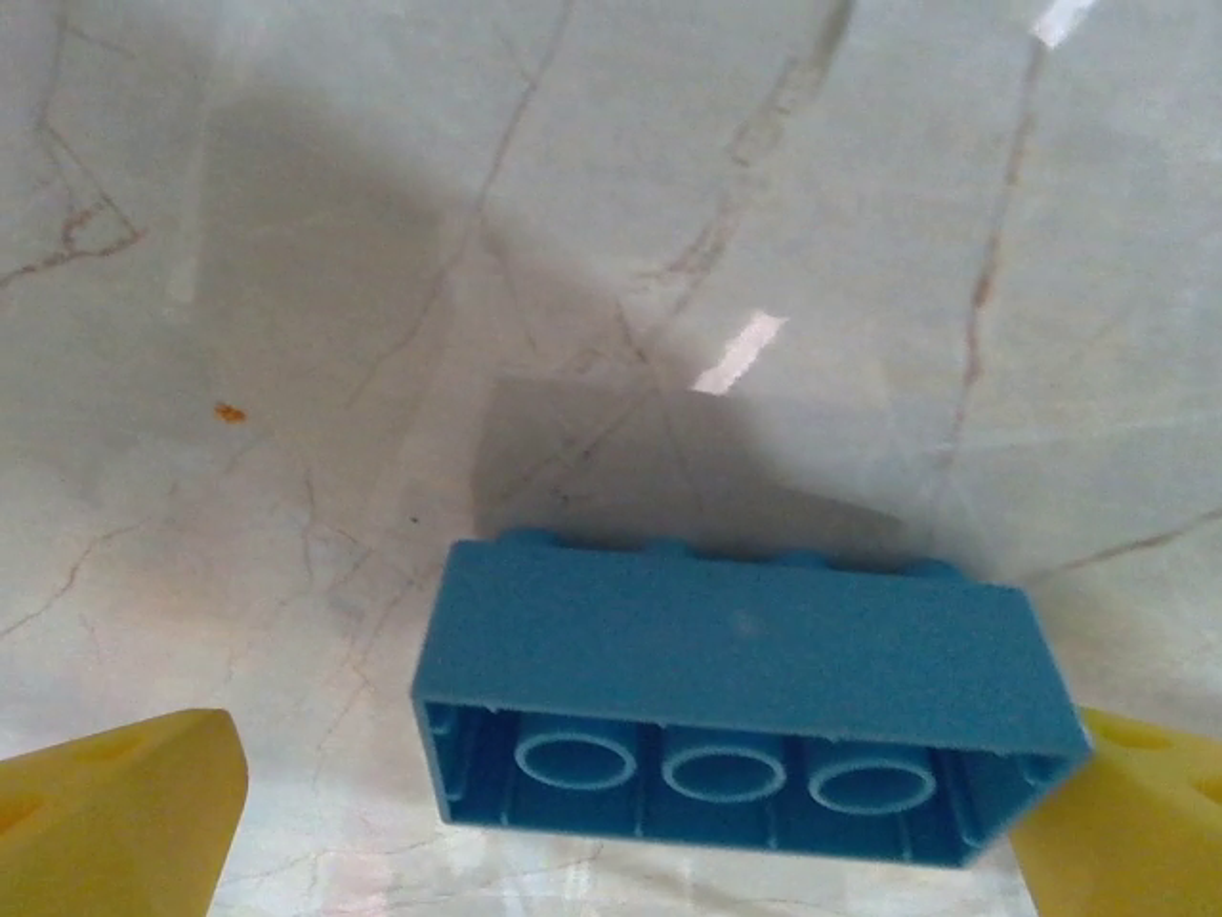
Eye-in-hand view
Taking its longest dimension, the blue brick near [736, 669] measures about 2.5 inches.
